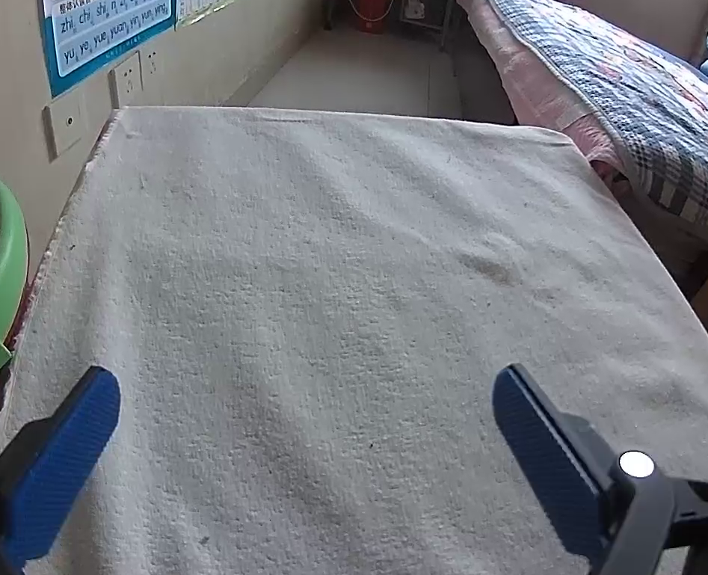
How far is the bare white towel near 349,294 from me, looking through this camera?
29.6 cm
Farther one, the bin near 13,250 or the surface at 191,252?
The surface at 191,252
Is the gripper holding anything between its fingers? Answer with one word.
No
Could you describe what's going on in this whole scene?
A gripper with two blue-padded fingers is held over a table-like surface covered by a plain pale grey-white cloth, with nothing resting on it. Behind it is a tiled floor, with a bed covered in patterned bedding on the right. On the left, a wall has sockets and a blue-edged chart showing pinyin syllables.
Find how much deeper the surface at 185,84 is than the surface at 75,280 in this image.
68.5 cm
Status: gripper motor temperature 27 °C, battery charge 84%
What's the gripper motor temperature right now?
The gripper motor temperature is 27 °C.
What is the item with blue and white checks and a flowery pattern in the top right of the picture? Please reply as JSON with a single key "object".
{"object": "bed cover"}
